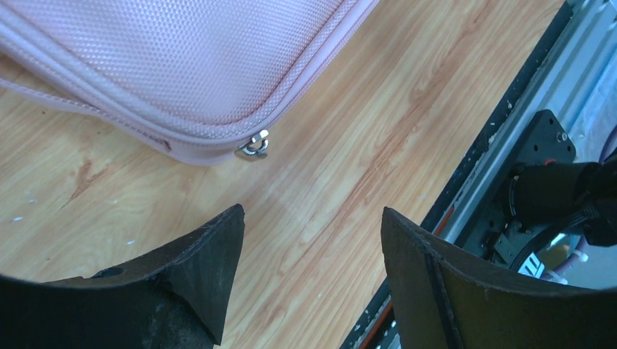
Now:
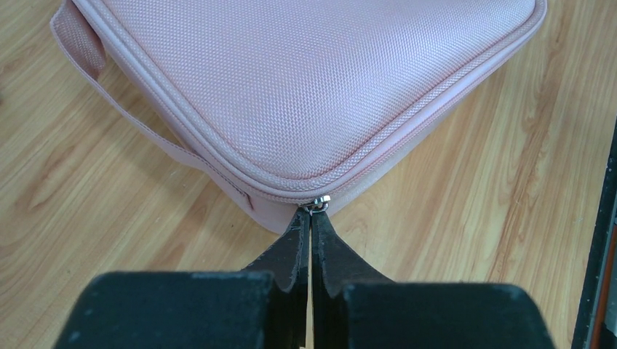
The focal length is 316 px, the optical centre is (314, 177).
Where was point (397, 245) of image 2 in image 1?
[241, 180]
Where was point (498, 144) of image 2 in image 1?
[380, 106]
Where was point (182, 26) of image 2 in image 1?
out of view
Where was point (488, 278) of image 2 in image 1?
[322, 231]
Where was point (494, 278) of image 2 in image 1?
[328, 231]
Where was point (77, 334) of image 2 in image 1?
on the gripper
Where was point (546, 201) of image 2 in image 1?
[402, 173]
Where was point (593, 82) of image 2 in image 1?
[487, 74]
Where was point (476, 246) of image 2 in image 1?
[322, 199]
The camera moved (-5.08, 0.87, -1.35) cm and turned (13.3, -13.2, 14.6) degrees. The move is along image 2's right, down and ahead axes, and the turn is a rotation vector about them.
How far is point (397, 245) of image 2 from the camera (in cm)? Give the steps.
Same point in image 1: (241, 180)
Lens distortion: small
With the camera's turn undone = (241, 180) rotated by (-13.3, 13.2, -14.6) degrees = (326, 263)
Shift in x = 326 - 397 = -71 px
Pixels from centre = 326 - 314 = 12 px
Depth = (focal length × move right - pixels from centre × move ahead) / shift = (316 × (-5.08) - 12 × (-1.35)) / (-71) = (-1605.28 - (-16.2)) / (-71) = -1589.08 / (-71) = 22.4 cm
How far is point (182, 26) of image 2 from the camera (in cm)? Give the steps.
Same point in image 1: out of view, so can't triangulate
Estimated depth ≈ 14.1 cm
